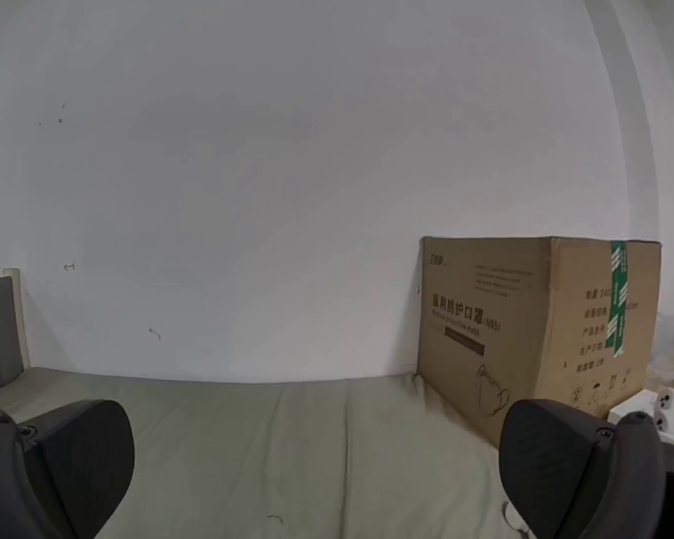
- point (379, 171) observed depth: 42.8 in
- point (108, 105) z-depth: 34.5 in
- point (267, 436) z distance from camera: 28.8 in
